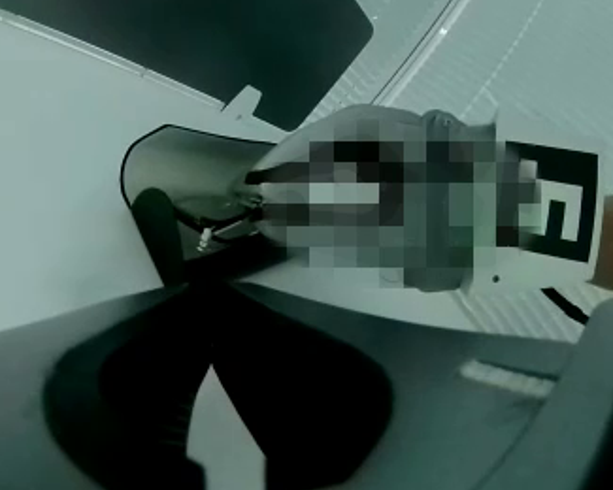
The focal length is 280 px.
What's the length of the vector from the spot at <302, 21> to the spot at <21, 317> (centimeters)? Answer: Approx. 40.9 cm
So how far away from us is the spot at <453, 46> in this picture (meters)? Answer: Approx. 0.547 m
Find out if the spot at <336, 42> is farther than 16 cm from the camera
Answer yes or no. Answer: Yes
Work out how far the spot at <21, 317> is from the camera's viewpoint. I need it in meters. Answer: Approx. 0.080 m
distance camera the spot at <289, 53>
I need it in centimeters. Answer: Approx. 33.5 cm
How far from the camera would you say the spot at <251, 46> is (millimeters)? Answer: Approx. 290 mm
